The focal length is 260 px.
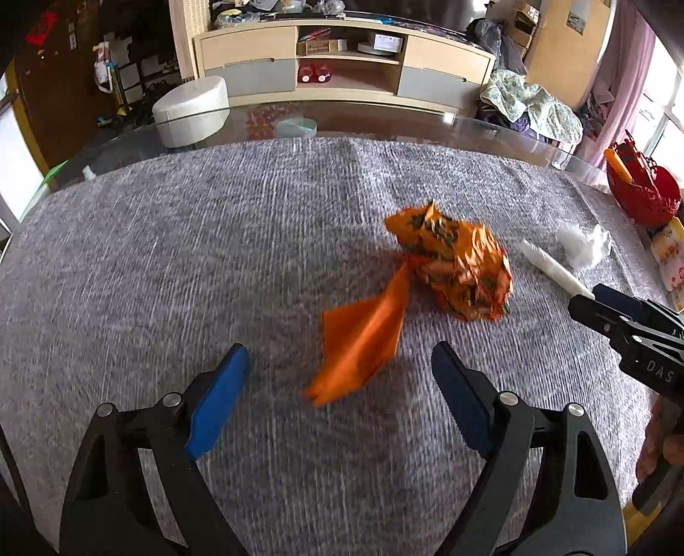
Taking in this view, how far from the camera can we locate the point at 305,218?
166 millimetres

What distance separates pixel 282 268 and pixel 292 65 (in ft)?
4.235

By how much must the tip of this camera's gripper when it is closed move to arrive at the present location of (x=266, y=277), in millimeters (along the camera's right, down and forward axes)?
(-42, -34, 11)

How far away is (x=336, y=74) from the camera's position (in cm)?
115.4

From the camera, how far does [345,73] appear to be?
3.820 feet

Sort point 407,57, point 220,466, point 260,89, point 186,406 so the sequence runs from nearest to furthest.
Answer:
point 186,406 → point 220,466 → point 407,57 → point 260,89

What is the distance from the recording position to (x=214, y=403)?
0.071 m

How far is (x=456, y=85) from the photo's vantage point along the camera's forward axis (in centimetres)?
101.5

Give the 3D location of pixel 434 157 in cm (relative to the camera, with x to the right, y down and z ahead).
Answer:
(8.6, -11.0, 21.9)

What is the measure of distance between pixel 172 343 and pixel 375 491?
124mm

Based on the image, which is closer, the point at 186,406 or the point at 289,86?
the point at 186,406

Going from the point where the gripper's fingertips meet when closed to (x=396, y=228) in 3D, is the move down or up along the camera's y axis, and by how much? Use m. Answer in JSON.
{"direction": "up", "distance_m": 0.058}

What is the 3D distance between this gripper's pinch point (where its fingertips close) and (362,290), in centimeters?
3.0

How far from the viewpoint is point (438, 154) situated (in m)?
0.222

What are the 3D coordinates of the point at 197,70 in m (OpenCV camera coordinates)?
(-0.705, -0.993, 0.834)

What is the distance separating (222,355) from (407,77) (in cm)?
140.7

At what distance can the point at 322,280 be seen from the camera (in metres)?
0.143

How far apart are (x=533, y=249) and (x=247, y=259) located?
200 mm

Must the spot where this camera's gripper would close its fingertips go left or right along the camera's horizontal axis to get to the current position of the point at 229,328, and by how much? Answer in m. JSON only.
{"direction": "left", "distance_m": 0.058}

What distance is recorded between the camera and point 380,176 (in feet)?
0.642

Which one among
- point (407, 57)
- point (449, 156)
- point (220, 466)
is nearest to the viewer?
point (220, 466)

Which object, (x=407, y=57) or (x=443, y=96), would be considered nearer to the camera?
(x=407, y=57)

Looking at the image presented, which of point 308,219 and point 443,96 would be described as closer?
point 308,219

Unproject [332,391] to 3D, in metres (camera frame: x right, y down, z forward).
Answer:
(-0.004, 0.045, 0.094)

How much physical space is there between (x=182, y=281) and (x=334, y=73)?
150.4 centimetres

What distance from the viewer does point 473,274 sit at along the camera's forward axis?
104 millimetres

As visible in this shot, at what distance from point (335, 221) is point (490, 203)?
0.138m
